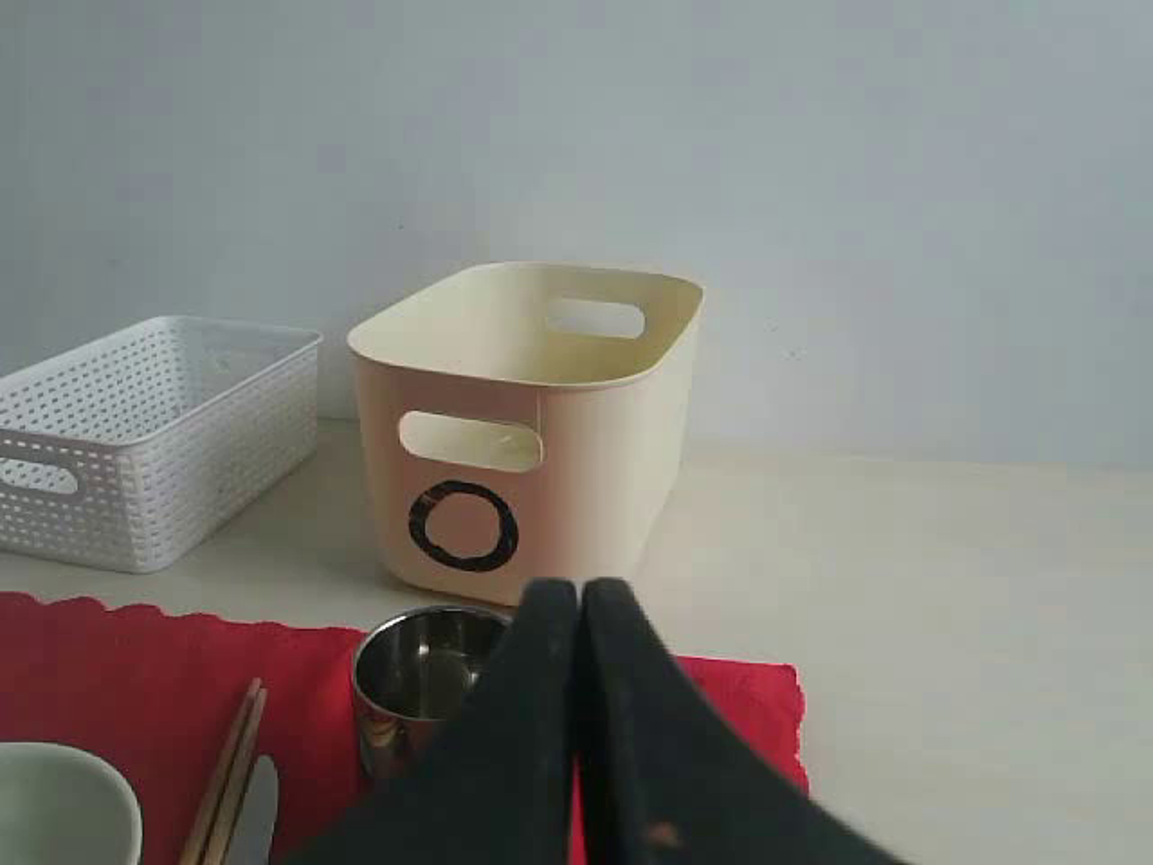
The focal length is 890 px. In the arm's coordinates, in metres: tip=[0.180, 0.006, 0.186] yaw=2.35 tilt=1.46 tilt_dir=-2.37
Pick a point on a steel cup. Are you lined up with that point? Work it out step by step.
Steel cup: pixel (418, 683)
Going straight down, the gripper lands: below the image
Gap right in the image ≈ -0.060 m
Gap up in the image ≈ 0.180 m
Image right, in the arm's axes = (cos(yaw), sin(yaw)) = (cos(2.35), sin(2.35)) = (-0.703, 0.711)
Image up, in the arm's axes = (-sin(yaw), cos(yaw)) = (-0.711, -0.703)
Move = gap right × image right + gap up × image up = -0.060 × (-0.703, 0.711) + 0.180 × (-0.711, -0.703) = (-0.086, -0.169) m
Target = tip + move = (0.180, 0.006) + (-0.086, -0.169) = (0.094, -0.163) m
Length of the move = √((-0.086)² + (-0.169)²) = 0.190 m
Lined up (within 0.02 m)? 0.190 ≥ 0.02, so no
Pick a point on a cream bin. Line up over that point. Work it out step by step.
Cream bin: pixel (525, 422)
Going straight down, the gripper lands: below the image
Gap right in the image ≈ -0.020 m
Gap up in the image ≈ 0.301 m
Image right, in the arm's axes = (cos(yaw), sin(yaw)) = (cos(2.35), sin(2.35)) = (-0.703, 0.711)
Image up, in the arm's axes = (-sin(yaw), cos(yaw)) = (-0.711, -0.703)
Move = gap right × image right + gap up × image up = -0.020 × (-0.703, 0.711) + 0.301 × (-0.711, -0.703) = (-0.200, -0.226) m
Target = tip + move = (0.180, 0.006) + (-0.200, -0.226) = (-0.020, -0.220) m
Length of the move = √((-0.200)² + (-0.226)²) = 0.302 m
Lined up already (within 0.02 m)? 0.302 ≥ 0.02, so no
